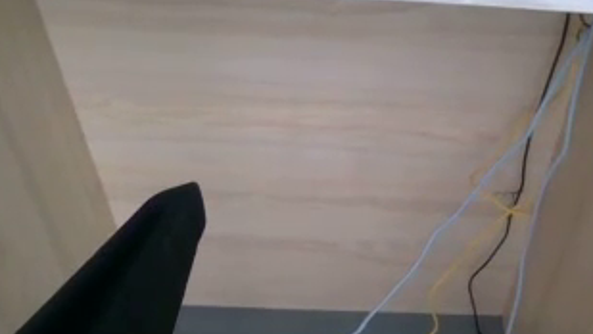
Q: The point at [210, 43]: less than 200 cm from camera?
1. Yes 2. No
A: 1. Yes
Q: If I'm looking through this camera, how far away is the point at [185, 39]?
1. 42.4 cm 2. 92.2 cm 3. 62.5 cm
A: 2. 92.2 cm
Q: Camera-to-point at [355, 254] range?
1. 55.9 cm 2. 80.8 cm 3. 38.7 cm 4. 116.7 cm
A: 4. 116.7 cm
